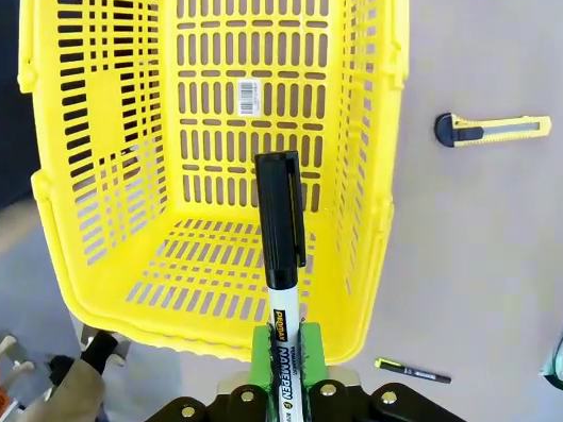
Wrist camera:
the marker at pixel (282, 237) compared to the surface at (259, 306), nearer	The marker at pixel (282, 237)
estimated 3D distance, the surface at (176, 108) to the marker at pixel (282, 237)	0.33 metres
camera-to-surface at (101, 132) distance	0.31 metres
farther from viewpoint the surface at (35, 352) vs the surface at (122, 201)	The surface at (35, 352)
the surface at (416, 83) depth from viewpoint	0.37 metres
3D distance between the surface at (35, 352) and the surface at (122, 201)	2.38 metres
